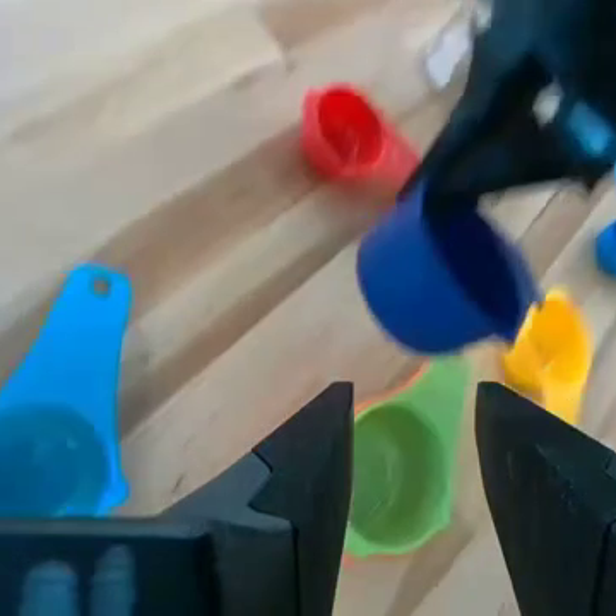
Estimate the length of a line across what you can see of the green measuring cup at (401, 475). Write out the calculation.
Actual size ≈ 11.2 cm
Endpoints: (391, 553), (414, 378)
Size in pixels = √((414 − 391)² + (553 − 378)²) = 177 px
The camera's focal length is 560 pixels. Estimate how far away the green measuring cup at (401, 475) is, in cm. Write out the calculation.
Distance from the camera = focal length × actual size ÷ size in pixels = 560 × 11.2 ÷ 177 = 35.4 cm
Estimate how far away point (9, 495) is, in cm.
24.2
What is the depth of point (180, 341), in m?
0.31
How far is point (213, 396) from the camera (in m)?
0.32
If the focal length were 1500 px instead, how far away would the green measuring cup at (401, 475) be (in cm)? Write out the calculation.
Distance from the camera = focal length × actual size ÷ size in pixels = 1500 × 11.2 ÷ 177 = 94.9 cm
